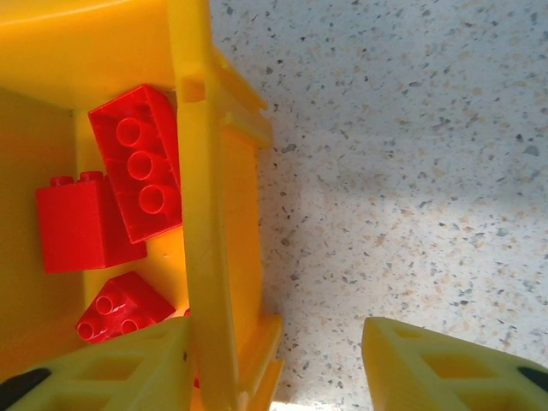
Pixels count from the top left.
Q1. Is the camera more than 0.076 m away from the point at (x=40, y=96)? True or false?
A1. True

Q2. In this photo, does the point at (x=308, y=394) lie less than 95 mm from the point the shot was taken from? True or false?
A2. False

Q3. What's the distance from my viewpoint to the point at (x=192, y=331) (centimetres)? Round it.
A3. 9 cm

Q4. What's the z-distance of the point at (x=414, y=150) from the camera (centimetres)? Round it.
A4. 15 cm

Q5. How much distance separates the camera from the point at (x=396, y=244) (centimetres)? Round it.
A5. 15 cm

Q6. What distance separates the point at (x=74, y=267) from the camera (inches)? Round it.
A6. 6 in

